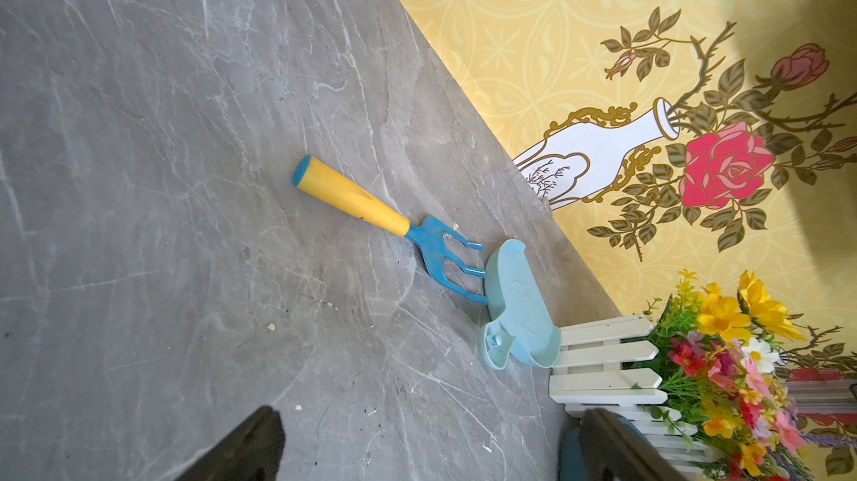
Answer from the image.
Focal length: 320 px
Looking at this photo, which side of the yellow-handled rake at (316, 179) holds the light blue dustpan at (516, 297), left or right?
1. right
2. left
1
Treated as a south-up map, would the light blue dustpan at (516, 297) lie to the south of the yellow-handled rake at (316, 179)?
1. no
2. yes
1
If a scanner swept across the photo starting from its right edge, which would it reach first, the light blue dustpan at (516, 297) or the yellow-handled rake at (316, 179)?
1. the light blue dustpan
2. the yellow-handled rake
1
